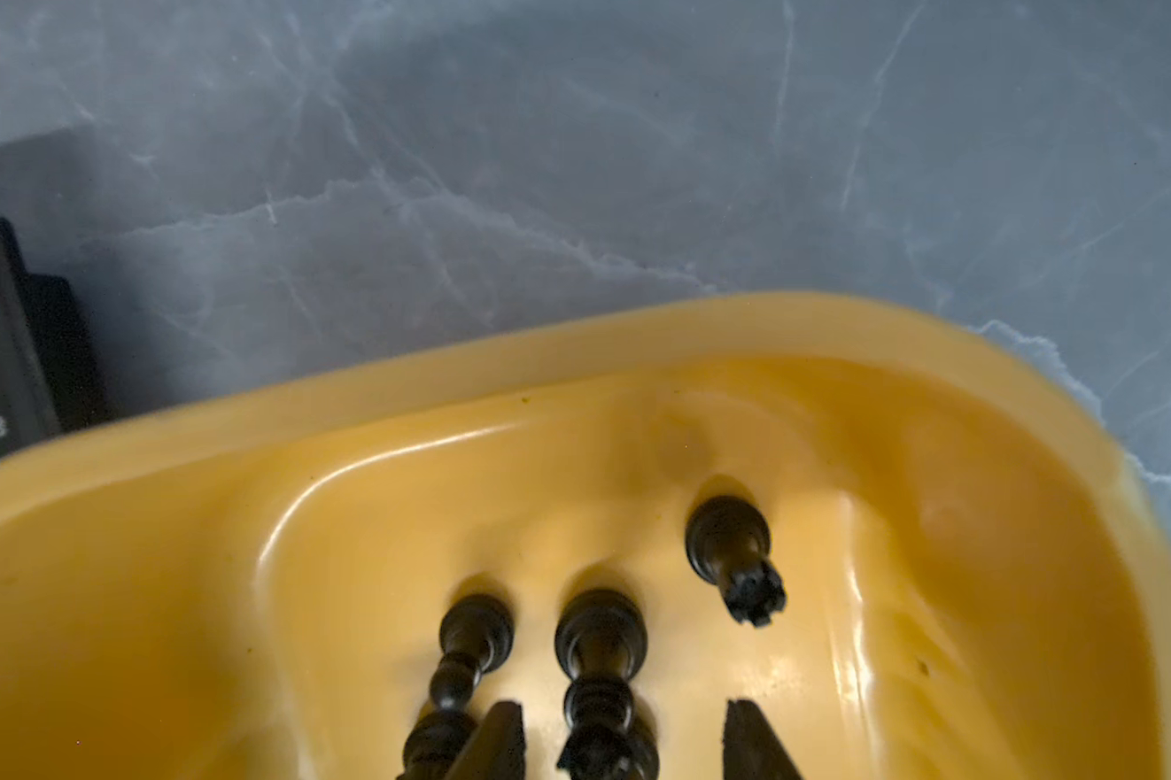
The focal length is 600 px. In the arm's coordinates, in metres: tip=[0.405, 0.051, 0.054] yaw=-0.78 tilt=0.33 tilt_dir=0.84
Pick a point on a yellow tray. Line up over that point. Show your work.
Yellow tray: pixel (120, 668)
Spot straight below the gripper: (618, 647)
Gap right in the picture ≈ -0.086 m
Gap up in the picture ≈ 0.004 m
Picture right, in the arm's axes = (cos(yaw), sin(yaw)) = (cos(-0.78), sin(-0.78)) = (0.711, -0.703)
Picture up, in the arm's axes = (-sin(yaw), cos(yaw)) = (0.703, 0.711)
Move = gap right · picture right + gap up · picture up = -0.086 · (0.711, -0.703) + 0.004 · (0.703, 0.711) = (-0.058, 0.063) m
Goal = tip + move = (0.405, 0.051) + (-0.058, 0.063) = (0.347, 0.114) m
Distance to move = √((-0.058)² + 0.063²) = 0.086 m
Lined up before the move (within 0.02 m)? 0.086 ≥ 0.02, so no
